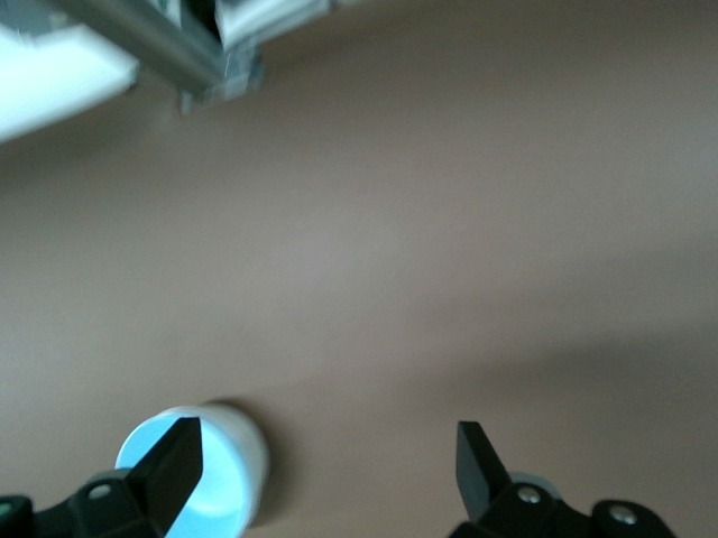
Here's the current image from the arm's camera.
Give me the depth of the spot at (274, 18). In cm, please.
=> 38.2 cm.
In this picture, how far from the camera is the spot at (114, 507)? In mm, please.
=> 99 mm.
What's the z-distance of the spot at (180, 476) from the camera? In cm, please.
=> 13.1 cm.
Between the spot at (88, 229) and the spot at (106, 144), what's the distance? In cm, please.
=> 8.5 cm.
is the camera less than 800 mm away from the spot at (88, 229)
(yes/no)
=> Yes.
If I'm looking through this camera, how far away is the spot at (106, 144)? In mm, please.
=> 419 mm.
